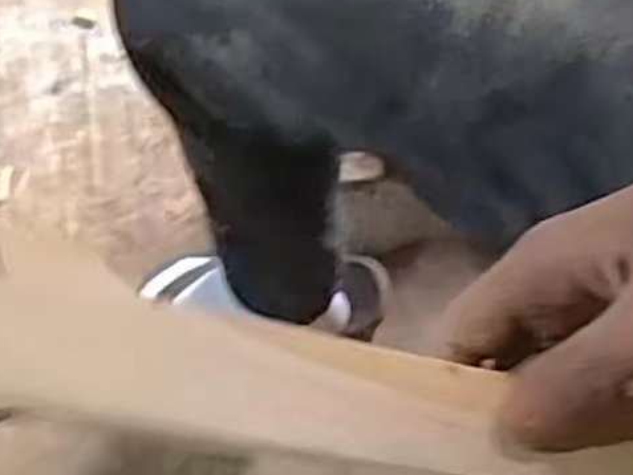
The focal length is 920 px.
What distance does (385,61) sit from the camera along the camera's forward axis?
1.475 feet

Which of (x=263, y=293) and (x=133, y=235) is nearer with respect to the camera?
(x=263, y=293)

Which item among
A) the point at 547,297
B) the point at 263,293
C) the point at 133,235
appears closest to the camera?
the point at 547,297

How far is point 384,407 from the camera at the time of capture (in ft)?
0.796

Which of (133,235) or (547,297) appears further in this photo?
(133,235)

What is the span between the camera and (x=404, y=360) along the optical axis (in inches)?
9.93

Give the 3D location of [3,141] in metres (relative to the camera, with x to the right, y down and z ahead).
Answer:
(-0.319, -0.103, 1.088)

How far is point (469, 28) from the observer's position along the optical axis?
1.439ft

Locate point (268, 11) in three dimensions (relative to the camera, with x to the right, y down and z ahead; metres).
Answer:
(-0.021, -0.110, 0.467)

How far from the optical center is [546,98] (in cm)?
43.3

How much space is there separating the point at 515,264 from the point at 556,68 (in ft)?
0.665

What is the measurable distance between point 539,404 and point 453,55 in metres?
0.242

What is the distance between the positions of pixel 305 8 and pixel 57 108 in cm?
67.7

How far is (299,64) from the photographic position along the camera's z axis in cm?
47.3

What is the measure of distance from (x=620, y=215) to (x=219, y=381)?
114mm

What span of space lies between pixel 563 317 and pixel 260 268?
1.783 ft

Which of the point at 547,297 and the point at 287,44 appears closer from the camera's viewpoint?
the point at 547,297

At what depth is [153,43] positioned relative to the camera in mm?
515

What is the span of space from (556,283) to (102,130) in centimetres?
86.6

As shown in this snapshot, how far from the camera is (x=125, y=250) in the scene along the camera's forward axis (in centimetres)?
99.9

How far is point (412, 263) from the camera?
3.013 ft

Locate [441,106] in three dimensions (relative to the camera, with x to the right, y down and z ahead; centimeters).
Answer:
(6.1, -6.4, 44.9)

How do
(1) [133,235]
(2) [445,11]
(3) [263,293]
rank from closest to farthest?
(2) [445,11] < (3) [263,293] < (1) [133,235]
